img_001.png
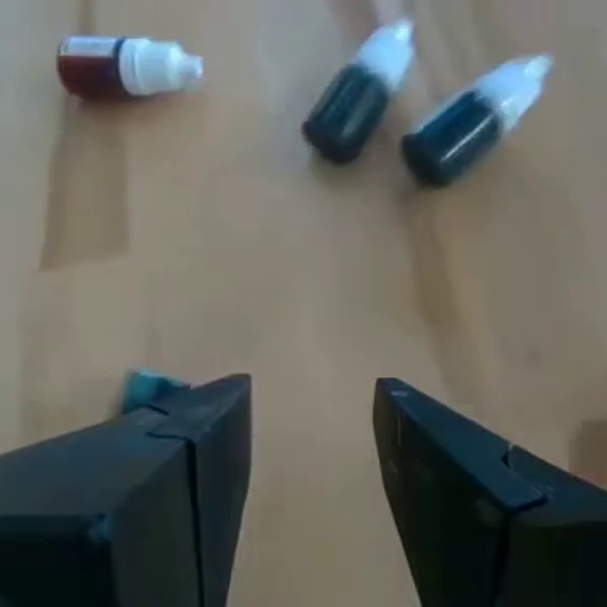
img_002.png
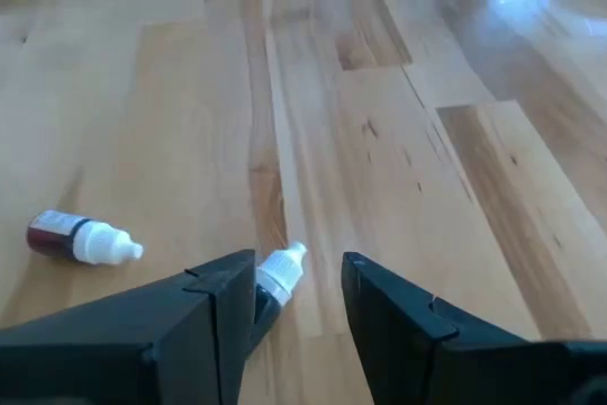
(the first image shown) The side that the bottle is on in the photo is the right.
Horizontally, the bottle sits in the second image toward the left.
